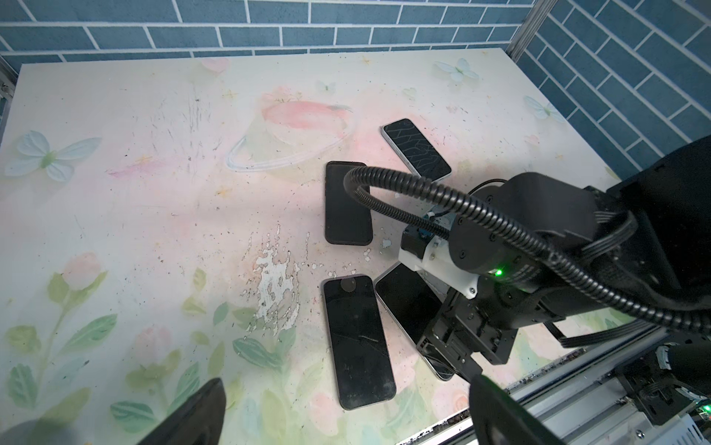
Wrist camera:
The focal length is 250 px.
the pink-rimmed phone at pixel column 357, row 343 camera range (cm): 31.8
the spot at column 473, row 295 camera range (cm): 21.6
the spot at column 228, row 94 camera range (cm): 48.3
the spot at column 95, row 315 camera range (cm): 29.5
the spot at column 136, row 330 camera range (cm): 29.4
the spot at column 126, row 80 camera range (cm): 45.9
